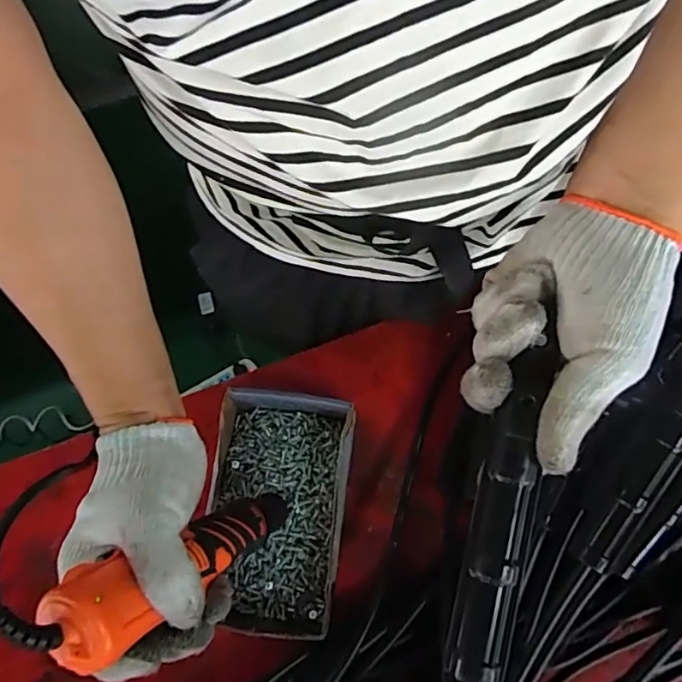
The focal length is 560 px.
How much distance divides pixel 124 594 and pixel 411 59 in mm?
294

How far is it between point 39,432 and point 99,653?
3.861 feet

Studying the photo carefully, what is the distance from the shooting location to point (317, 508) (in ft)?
1.72

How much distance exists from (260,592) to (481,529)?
0.902 feet

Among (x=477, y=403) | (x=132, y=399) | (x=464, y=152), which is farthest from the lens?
(x=132, y=399)

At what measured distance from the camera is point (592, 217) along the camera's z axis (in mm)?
297

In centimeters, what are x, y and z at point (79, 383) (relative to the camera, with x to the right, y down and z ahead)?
(-16.1, 2.6, 34.8)

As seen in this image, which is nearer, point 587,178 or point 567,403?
point 567,403

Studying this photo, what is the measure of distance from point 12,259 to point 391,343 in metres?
0.36

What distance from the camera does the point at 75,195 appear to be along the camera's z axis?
1.129 feet

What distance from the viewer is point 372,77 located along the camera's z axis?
0.24 meters

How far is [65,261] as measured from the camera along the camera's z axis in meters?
0.34

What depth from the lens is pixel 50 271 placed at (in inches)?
13.23

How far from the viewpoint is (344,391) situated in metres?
0.58

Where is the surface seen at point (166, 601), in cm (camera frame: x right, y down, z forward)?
(-9.2, 13.7, 29.8)

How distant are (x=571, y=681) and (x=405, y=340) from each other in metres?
0.34

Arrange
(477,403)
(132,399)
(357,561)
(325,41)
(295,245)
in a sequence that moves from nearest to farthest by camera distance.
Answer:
1. (325,41)
2. (477,403)
3. (132,399)
4. (295,245)
5. (357,561)

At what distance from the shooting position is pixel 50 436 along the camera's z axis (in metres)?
1.31

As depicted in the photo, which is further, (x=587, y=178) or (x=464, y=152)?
(x=587, y=178)

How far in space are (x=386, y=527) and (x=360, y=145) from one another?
0.38 metres

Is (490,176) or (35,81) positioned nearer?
(490,176)

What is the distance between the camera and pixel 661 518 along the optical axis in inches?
16.41

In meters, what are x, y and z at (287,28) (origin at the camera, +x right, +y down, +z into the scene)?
(-0.022, -0.126, 0.228)
